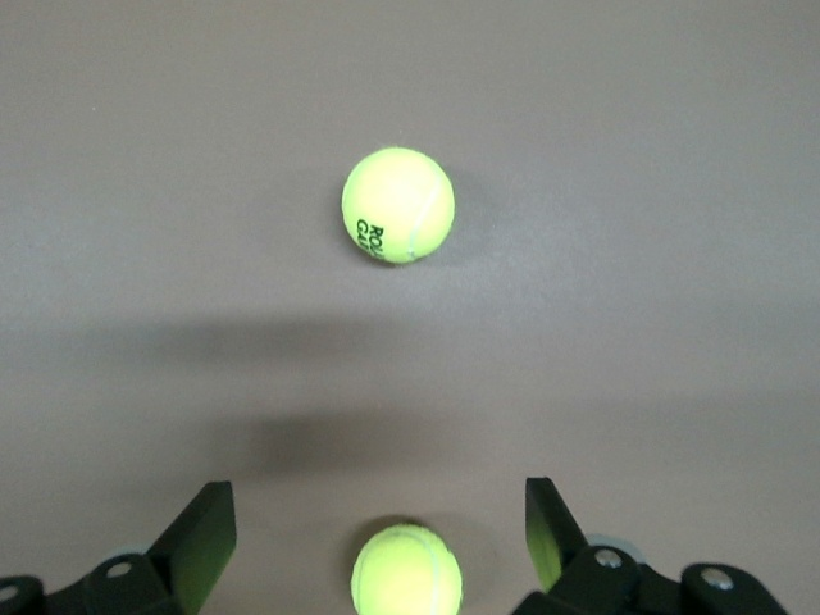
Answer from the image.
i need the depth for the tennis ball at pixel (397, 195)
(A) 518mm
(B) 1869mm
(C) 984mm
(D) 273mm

(D)

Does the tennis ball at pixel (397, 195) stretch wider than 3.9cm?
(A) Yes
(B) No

(A)

